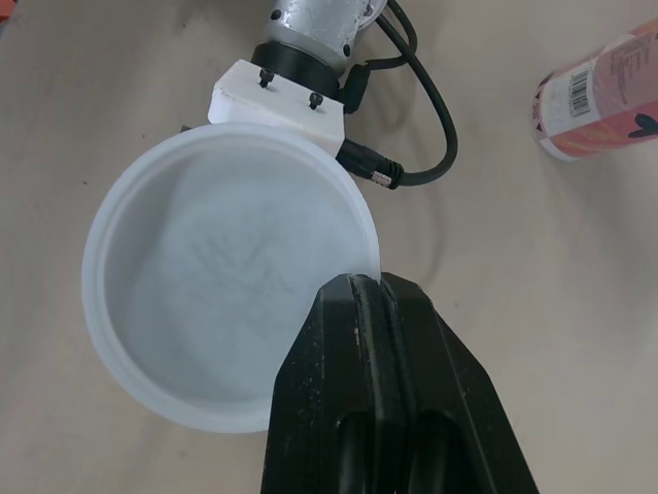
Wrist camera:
[INFO] the surface at (186, 307) depth from viewpoint: 10.4 centimetres
[INFO] the surface at (81, 436) camera distance: 22.2 centimetres
[INFO] range to the surface at (244, 144): 9.6 centimetres
[INFO] nearer to lens (the surface at (114, 289) / the surface at (411, 380)): The surface at (411, 380)
[INFO] distance from camera to the surface at (310, 153): 9.7 centimetres
[INFO] camera-to-surface at (288, 295) distance: 10.9 centimetres
